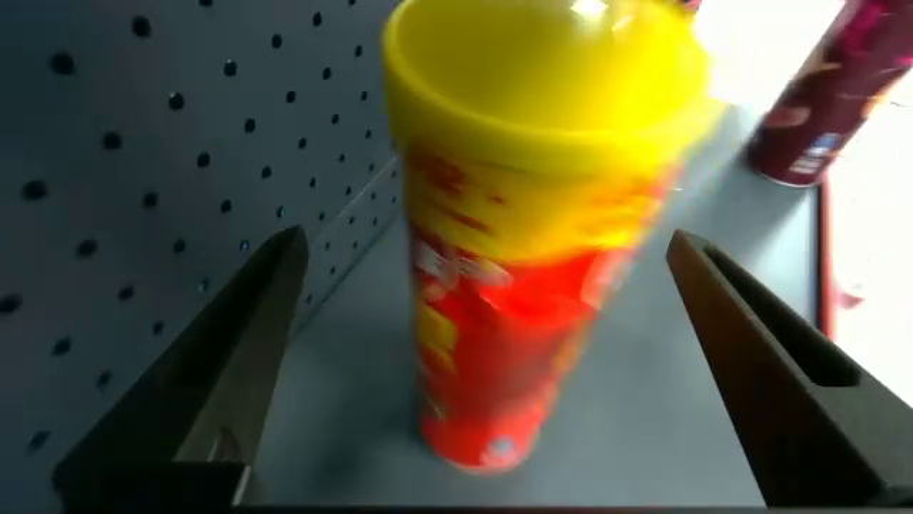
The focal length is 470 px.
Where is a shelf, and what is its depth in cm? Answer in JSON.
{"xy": [628, 400], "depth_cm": 26.0}
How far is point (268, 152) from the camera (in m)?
0.21
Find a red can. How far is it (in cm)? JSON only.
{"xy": [529, 286], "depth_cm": 11.8}
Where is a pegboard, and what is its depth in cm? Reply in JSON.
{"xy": [127, 143], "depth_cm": 15.3}
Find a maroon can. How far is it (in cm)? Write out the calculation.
Location: (826, 99)
Edges: (803, 64), (869, 111)
Size in the image = √((869 - 803)² + (111 - 64)²) = 81 px
Physical size ≈ 5.5 cm
Distance from the camera = focal length × physical size / size in the image = 470 × 5.5 / 81 = 31.9 cm
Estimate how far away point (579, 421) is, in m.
0.25
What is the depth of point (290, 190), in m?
0.23
